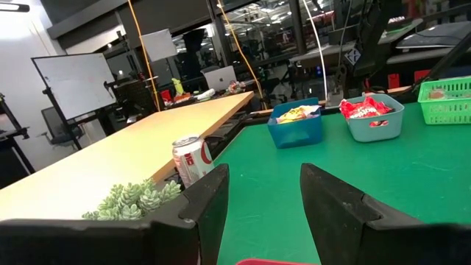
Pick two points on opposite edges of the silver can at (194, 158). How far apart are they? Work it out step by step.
Real size ≈ 6.2 cm
Edge pixels: (176, 165), (209, 153)
Size in pixels = √((209 - 176)² + (165 - 153)²) = 35 px
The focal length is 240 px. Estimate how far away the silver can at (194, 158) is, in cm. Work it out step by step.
Distance = focal length · real size / size in pixels = 240 · 6.2 / 35 = 42.5 cm
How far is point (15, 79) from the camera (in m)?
2.776
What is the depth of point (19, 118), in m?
2.766
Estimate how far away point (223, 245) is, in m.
0.340
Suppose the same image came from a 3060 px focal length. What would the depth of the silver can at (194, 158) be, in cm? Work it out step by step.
Distance = focal length · real size / size in pixels = 3060 · 6.2 / 35 = 542.1 cm
